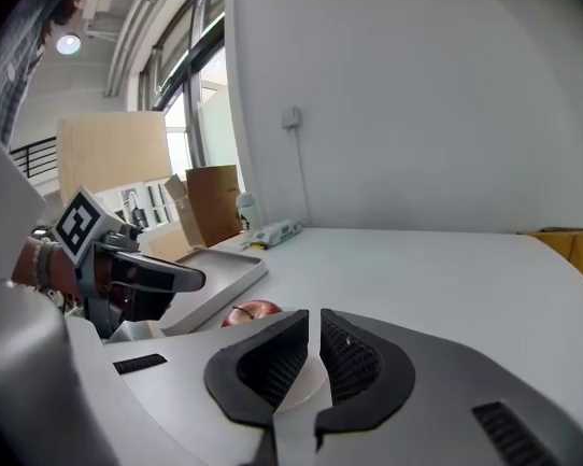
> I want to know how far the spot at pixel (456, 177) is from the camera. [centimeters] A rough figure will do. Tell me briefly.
The spot at pixel (456, 177) appears at a camera distance of 39 cm.
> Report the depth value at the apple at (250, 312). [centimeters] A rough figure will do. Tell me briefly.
The z-distance from the camera to the apple at (250, 312) is 17 cm.
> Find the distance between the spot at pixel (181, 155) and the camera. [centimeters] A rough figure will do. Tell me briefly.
The spot at pixel (181, 155) sits 224 cm from the camera.
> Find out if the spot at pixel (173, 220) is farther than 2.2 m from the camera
No.
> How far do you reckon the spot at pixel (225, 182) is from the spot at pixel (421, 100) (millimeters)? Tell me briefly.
The spot at pixel (225, 182) and the spot at pixel (421, 100) are 1029 mm apart.
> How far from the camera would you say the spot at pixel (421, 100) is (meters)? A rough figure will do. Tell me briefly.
The spot at pixel (421, 100) sits 0.36 m from the camera.
